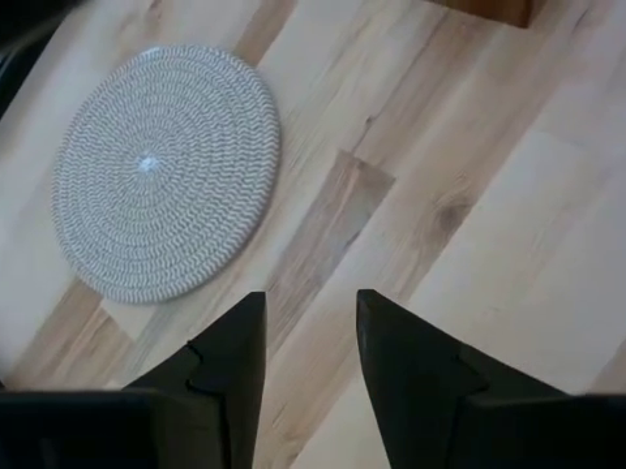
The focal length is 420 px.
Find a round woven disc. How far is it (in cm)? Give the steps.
Position in the image: (166, 170)
Opposite edges: (92, 288), (236, 58)
Size in the image = sqrt((236 - 92)^2 + (288 - 58)^2) = 271 px
Actual size: about 19.6 cm
Depth = focal length * actual size / size in the image = 420 * 19.6 / 271 = 30.4 cm
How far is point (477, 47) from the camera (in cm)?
24.0
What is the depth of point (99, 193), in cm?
32.3
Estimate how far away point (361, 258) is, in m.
0.243
